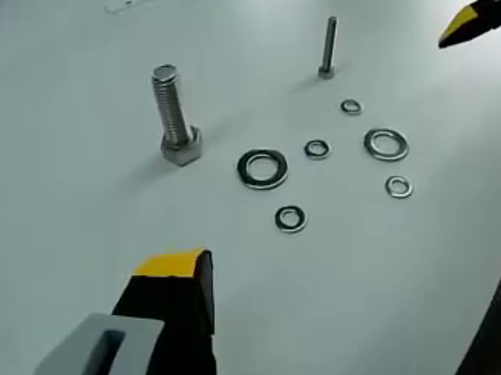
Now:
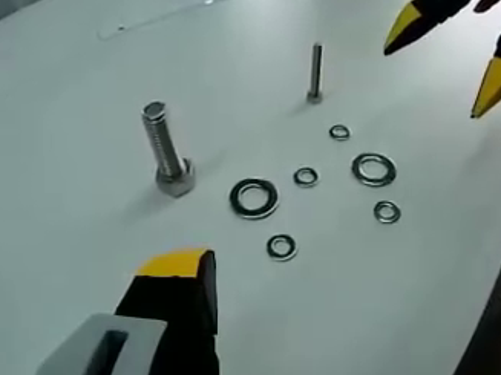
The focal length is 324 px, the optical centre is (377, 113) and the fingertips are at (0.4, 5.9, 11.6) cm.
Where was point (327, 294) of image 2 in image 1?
[336, 269]
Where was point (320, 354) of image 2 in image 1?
[328, 333]
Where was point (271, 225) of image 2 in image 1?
[280, 196]
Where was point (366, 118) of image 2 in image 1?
[379, 94]
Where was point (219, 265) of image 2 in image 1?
[218, 260]
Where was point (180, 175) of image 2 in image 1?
[186, 142]
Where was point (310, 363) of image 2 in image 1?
[316, 343]
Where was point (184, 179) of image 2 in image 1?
[191, 147]
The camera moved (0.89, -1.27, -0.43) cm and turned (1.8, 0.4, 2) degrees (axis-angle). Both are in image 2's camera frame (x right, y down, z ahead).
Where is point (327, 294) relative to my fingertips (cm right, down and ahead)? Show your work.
Same point in image 1: (336, 269)
Lens distortion: too large to triangulate
Estimated depth ≈ 16.8 cm
Right of the camera ≈ -3.0 cm
Down from the camera ≈ 10.7 cm
Offset = (right, down, depth) - fingertips = (-3.0, 10.7, 16.8) - (0.4, 5.9, 11.6) = (-3.4, 4.8, 5.2) cm
If I closed now, would that point be between the fingertips? no
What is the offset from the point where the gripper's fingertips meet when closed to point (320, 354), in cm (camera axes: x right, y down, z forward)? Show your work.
Same point in image 1: (328, 333)
Lens distortion: too large to triangulate
Estimated depth ≈ 13.7 cm
Right of the camera ≈ -3.0 cm
Down from the camera ≈ 13.0 cm
Offset = (right, down, depth) - fingertips = (-3.0, 13.0, 13.7) - (0.4, 5.9, 11.6) = (-3.4, 7.1, 2.1) cm
If I closed now, would that point be between the fingertips? no
